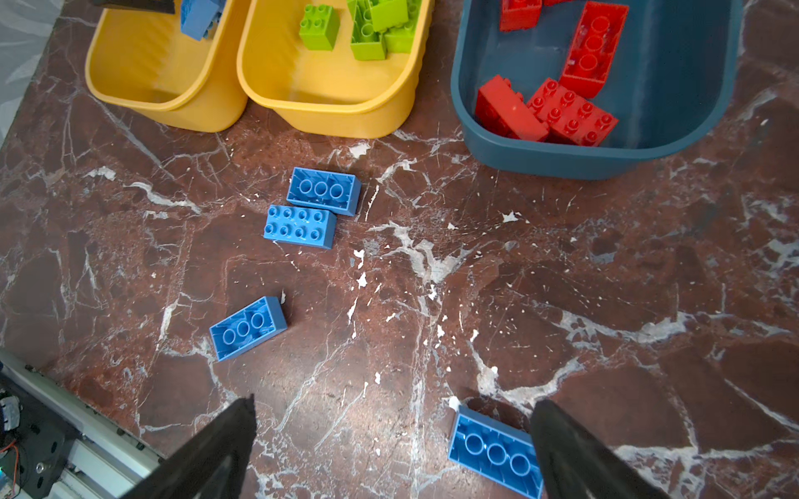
Q: What's the lateral misalignment of the blue lego at pixel (317,189) relative to the jaws?
A: Left by 0.064 m.
Q: What's the lateral misalignment of the yellow rounded plastic tub at pixel (334,94) relative to the jaws?
A: Left by 0.054 m.
Q: What's the lateral misalignment of the blue rectangular plastic brick at pixel (489,448) relative to the jaws?
A: Right by 0.075 m.
Q: i need the depth for the yellow rounded plastic tub at pixel (334,94)
A: 0.298 m.
Q: What's the remaining forward stroke to the blue lego at pixel (317,189)?
A: 0.202 m.
Q: I want to know how far the blue rectangular plastic brick at pixel (489,448) is from the camera.
A: 0.204 m.
